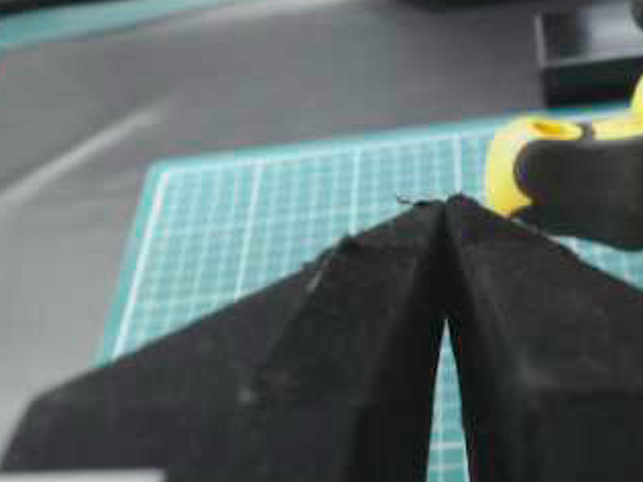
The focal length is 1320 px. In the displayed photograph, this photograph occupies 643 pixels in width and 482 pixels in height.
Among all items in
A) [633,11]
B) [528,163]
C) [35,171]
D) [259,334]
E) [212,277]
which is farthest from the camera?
[35,171]

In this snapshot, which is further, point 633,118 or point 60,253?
point 60,253

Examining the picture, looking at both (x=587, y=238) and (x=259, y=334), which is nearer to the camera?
(x=259, y=334)

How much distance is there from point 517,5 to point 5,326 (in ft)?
1.039

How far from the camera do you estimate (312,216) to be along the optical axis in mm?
606

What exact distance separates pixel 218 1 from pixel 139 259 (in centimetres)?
22.0

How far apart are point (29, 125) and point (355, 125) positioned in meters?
0.180

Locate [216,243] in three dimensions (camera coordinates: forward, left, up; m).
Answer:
(0.607, 0.047, -0.001)

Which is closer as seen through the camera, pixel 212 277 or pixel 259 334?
pixel 259 334

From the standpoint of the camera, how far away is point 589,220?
11.77 inches

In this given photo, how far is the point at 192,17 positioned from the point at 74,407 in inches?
27.58

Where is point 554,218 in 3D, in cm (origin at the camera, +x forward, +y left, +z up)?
(29.9, -5.3, 0.5)

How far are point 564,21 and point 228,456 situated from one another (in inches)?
24.19

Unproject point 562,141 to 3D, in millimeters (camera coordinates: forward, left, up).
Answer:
(295, -54, 22)

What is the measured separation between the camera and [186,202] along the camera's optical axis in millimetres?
633

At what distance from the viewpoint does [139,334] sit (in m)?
0.573

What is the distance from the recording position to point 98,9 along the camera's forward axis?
790 millimetres

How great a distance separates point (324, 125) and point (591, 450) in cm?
59.4

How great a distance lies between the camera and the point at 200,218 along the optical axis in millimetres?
622

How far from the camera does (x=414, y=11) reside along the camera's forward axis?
0.724m

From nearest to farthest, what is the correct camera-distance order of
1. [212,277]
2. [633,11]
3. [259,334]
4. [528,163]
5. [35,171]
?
1. [259,334]
2. [528,163]
3. [633,11]
4. [212,277]
5. [35,171]

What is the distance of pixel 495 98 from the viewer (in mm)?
651

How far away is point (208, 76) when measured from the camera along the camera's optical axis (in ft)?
2.351
